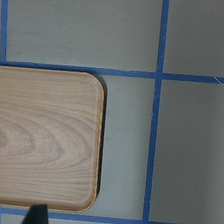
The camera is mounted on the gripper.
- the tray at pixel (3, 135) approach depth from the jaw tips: 34 centimeters.
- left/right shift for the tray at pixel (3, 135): Left 20 centimeters.
